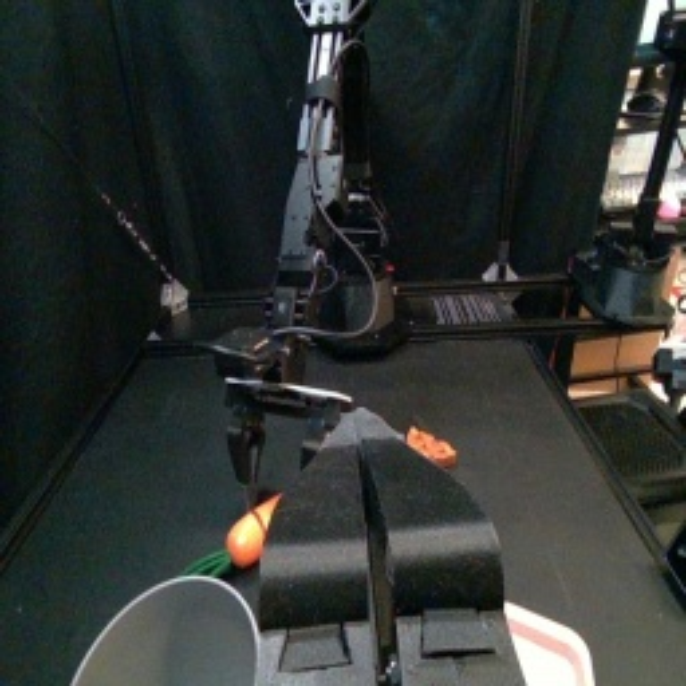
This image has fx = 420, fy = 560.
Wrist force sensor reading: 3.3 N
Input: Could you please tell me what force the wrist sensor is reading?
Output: The wrist force sensor is reading 3.3 N.
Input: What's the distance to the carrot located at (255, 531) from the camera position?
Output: 0.494 meters from the camera.
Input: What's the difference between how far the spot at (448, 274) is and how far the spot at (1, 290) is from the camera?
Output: The spot at (448, 274) is 0.454 meters farther back.
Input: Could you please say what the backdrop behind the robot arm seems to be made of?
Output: It seems to be made of fabric, hanging in soft folds.
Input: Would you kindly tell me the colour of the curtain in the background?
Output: The curtain is a very dark colour, close to black.
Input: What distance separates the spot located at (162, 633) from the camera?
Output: The spot located at (162, 633) sits about 0.357 meters away.
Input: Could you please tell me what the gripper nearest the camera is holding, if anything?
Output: The gripper nearest the camera doesn't appear to be holding anything, as its fingers are closed together.
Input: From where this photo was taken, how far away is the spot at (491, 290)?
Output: Depth: 1.004 meters.
